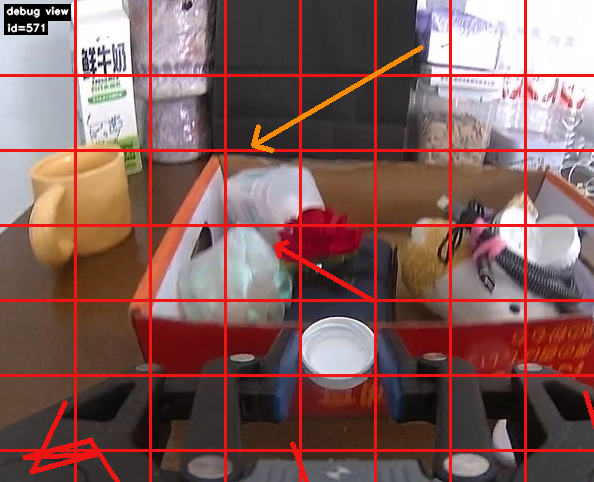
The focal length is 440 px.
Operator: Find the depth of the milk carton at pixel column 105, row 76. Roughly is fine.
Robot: 0.47 m
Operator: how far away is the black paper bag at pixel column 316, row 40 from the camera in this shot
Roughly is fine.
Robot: 0.50 m
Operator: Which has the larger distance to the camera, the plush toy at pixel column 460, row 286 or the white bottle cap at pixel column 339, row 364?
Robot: the plush toy
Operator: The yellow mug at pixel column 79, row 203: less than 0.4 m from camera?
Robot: yep
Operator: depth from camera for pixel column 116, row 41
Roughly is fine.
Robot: 0.46 m
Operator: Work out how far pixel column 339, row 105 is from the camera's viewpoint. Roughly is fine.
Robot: 0.53 m
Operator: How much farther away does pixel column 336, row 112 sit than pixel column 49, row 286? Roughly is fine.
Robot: 0.22 m
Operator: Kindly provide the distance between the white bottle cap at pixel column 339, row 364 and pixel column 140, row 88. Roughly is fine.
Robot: 0.50 m
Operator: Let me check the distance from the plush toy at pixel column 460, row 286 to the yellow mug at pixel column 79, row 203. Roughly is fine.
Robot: 0.30 m
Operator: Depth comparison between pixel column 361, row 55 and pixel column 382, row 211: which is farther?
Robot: pixel column 361, row 55
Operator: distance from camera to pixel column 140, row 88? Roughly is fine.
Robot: 0.52 m
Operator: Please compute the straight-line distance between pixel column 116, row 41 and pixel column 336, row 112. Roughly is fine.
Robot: 0.29 m
